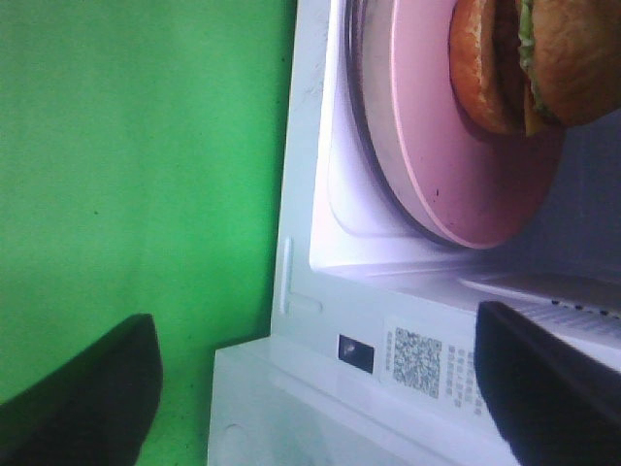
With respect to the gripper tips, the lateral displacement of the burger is 11.5 cm right.
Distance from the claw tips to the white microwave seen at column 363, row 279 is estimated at 11.5 cm.
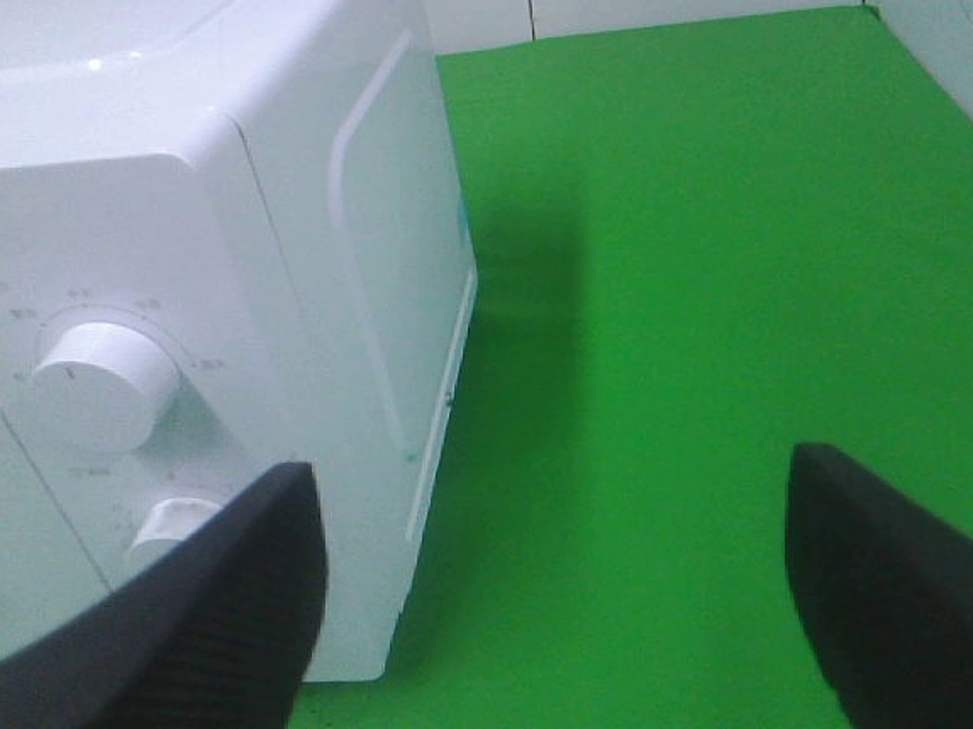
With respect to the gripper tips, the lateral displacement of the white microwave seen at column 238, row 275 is 8.2 cm left.
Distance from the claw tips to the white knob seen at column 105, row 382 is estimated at 17.1 cm.
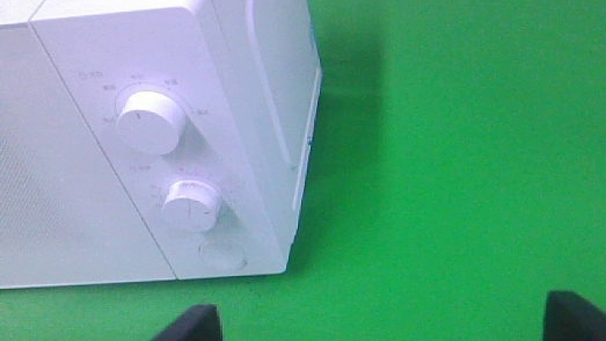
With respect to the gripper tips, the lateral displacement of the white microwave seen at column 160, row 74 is 11.7 cm left.
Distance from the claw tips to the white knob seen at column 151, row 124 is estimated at 26.5 cm.
